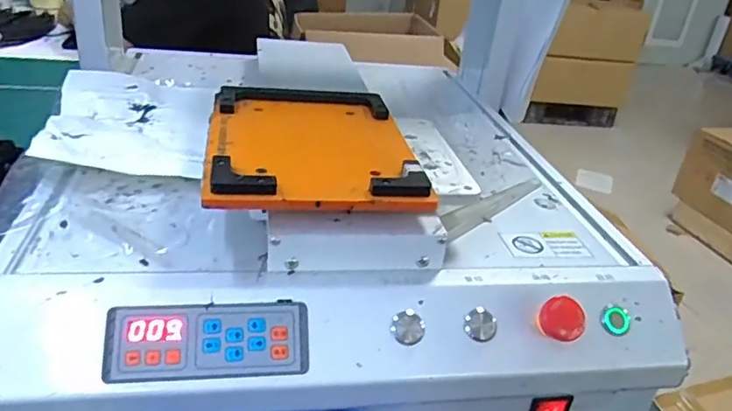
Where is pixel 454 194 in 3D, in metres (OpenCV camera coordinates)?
(0.064, -0.008, 0.420)

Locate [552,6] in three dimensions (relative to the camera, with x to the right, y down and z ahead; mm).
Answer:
(227, -242, 709)

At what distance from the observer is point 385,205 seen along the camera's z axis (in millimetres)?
383

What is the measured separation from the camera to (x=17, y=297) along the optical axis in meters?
0.339

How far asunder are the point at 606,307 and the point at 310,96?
30.8 cm

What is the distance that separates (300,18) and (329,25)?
127 millimetres

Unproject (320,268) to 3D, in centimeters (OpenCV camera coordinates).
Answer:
(-3.0, 4.1, 38.6)

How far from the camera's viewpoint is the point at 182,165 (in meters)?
0.470

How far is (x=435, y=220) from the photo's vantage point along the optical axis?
1.330 feet

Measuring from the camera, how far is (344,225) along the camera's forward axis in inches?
15.35

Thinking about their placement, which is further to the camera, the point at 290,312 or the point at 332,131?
the point at 332,131

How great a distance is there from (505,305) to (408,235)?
0.081m

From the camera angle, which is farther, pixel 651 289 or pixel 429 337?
pixel 651 289

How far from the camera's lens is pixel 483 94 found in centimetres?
80.1

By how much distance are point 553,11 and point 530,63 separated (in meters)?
0.066

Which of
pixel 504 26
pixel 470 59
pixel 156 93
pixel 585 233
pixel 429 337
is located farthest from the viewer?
pixel 470 59

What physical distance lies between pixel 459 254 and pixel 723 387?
1188 millimetres

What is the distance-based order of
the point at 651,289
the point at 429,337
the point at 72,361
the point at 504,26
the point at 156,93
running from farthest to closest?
the point at 504,26, the point at 156,93, the point at 651,289, the point at 429,337, the point at 72,361

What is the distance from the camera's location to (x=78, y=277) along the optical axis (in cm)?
35.4

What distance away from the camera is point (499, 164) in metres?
0.584

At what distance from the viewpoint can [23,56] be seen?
134.8cm

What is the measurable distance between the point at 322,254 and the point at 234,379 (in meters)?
0.093
